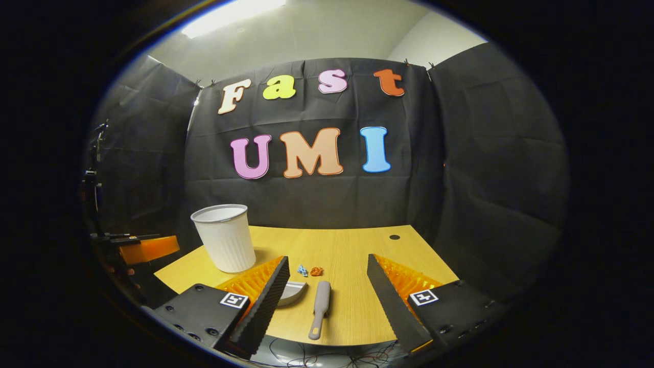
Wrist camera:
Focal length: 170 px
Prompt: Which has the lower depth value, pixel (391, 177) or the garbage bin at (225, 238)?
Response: garbage bin at (225, 238)

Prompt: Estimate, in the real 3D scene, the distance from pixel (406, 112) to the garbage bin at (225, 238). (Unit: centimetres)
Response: 111.8

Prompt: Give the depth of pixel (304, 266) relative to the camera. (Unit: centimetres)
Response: 55.9

